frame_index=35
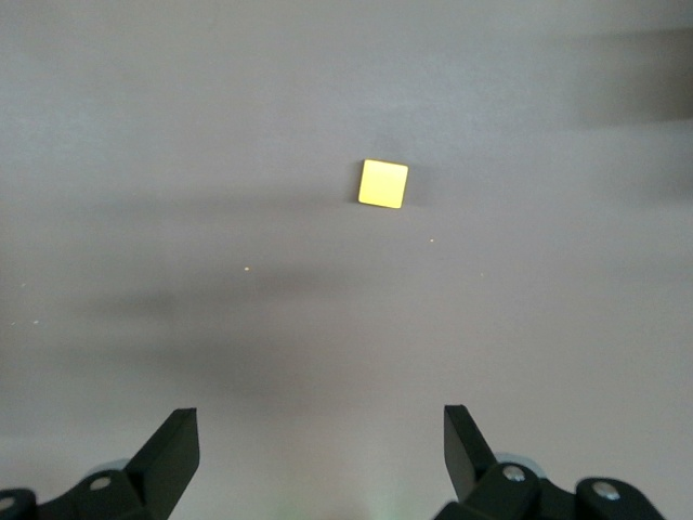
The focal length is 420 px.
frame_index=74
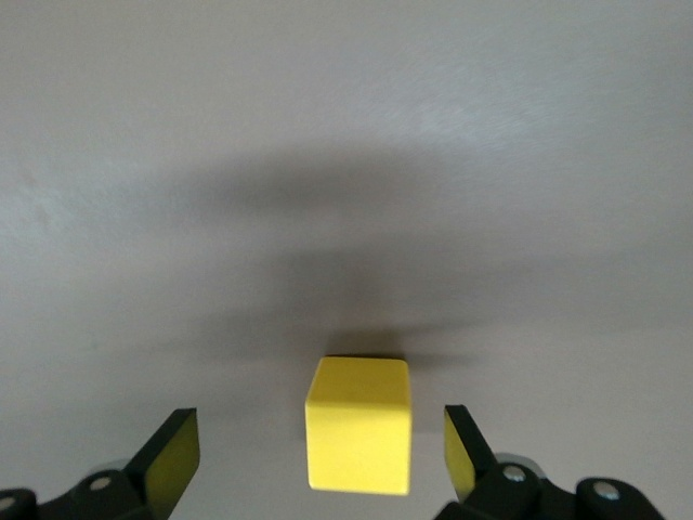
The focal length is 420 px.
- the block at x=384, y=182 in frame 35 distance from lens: 48.5 cm.
